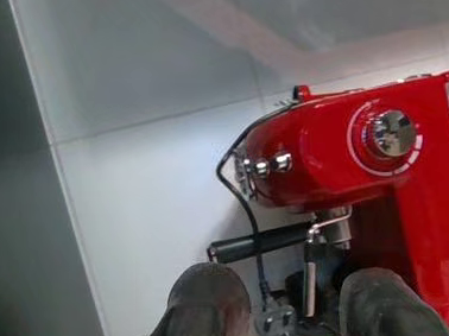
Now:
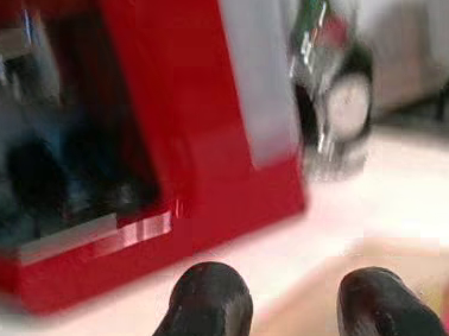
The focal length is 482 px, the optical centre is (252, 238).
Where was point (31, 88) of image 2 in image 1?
[331, 239]
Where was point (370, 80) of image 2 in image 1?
out of view
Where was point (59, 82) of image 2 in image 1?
[349, 235]
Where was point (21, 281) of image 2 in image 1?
out of view
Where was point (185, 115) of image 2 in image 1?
[441, 258]
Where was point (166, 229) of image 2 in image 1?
hidden
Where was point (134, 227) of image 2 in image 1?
hidden
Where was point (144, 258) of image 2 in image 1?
out of view
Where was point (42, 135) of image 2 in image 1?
hidden
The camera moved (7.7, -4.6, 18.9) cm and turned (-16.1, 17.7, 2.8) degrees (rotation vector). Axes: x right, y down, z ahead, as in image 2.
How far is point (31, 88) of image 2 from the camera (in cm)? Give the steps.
Same point in image 1: (331, 239)
Lens distortion: small
With the camera's turn undone = (331, 239) rotated by (16.1, -17.7, -2.8) degrees = (177, 99)
Parallax in x = 177 - 31 = 146 px
Pixels from centre = 177 - 252 = -75 px
Depth = (focal length * move right - pixels from centre * move ahead) / parallax = (482 * 7.7 - (-75) * 18.9) / 146 = (3711.4 - (-1417.5)) / 146 = 5128.9 / 146 = 35.1 cm
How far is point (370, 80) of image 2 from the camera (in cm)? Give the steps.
Same point in image 1: out of view, so can't triangulate
Depth by eye ≈ 50.3 cm
